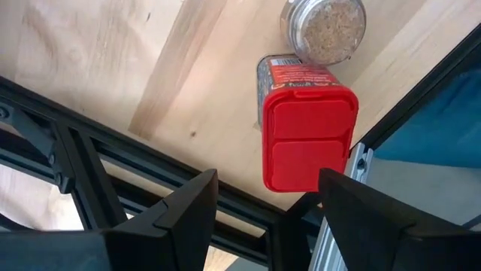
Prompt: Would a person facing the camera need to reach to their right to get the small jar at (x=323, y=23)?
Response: no

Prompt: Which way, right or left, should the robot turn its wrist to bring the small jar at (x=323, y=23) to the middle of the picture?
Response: right

